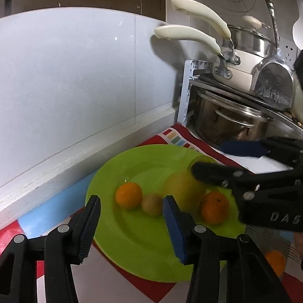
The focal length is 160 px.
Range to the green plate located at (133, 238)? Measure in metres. 0.159 metres.
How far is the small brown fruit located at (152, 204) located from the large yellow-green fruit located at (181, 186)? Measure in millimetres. 41 millimetres.
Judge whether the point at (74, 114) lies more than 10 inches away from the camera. No.
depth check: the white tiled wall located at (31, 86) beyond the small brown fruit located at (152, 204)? No.
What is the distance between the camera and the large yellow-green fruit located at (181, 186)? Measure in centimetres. 17.0 centimetres.
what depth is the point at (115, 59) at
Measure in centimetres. 19.2 centimetres.
